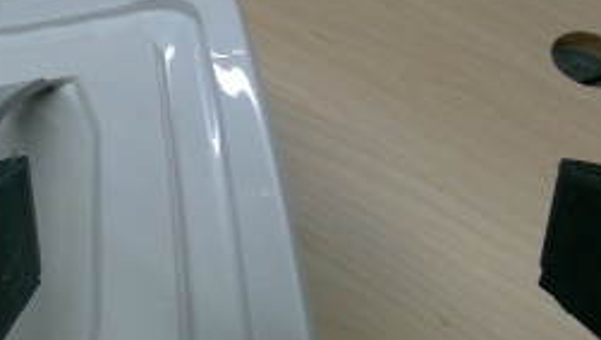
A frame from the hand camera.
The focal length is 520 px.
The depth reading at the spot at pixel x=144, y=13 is 21.9 cm.
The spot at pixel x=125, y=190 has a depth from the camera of 17.7 cm.
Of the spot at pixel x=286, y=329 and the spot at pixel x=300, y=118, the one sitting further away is the spot at pixel x=300, y=118.
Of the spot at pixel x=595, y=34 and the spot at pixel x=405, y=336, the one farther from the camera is the spot at pixel x=595, y=34.
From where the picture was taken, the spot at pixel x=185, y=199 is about 17.6 cm away.
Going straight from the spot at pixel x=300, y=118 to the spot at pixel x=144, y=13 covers 14.7 cm.
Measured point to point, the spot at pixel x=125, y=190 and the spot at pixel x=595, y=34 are 36.2 cm apart.
